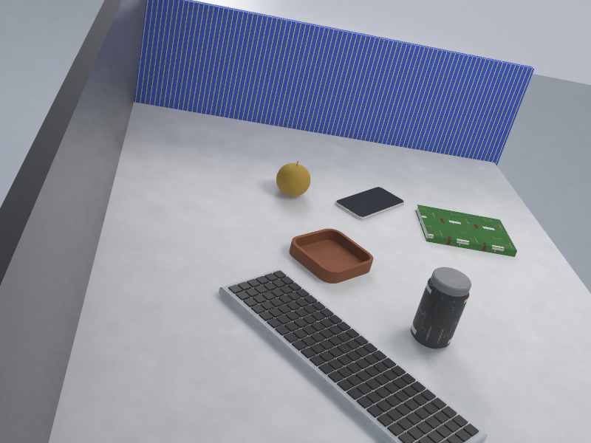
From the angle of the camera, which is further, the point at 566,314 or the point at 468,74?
the point at 468,74

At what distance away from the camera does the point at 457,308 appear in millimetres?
1140

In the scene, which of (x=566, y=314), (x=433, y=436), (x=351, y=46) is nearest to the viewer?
(x=433, y=436)

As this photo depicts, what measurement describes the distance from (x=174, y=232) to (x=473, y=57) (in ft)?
2.97

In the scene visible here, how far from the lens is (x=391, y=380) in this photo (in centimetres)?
106.9

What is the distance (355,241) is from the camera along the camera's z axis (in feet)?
4.68

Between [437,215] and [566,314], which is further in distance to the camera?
[437,215]

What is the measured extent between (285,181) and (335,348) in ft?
1.58

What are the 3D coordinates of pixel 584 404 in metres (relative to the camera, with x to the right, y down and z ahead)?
(0.442, 0.279, 1.143)

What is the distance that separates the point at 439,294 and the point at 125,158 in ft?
2.37

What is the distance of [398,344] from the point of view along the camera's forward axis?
3.843 ft

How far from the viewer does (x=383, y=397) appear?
1030 millimetres

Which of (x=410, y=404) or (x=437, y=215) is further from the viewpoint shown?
(x=437, y=215)

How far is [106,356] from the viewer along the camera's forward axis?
1004 millimetres

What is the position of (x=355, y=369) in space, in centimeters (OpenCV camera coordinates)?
(8.6, 21.1, 106.8)

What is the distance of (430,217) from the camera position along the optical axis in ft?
5.09

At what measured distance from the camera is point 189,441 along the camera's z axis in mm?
908

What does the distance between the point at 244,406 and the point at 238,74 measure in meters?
0.99

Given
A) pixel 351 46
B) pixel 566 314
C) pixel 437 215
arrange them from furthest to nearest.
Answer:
pixel 351 46 > pixel 437 215 > pixel 566 314

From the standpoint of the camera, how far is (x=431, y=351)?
1.17 m

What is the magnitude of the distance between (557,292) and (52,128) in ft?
3.58

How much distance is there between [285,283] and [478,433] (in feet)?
1.26

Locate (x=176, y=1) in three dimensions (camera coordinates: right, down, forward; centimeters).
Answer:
(-26.5, -49.0, 167.0)
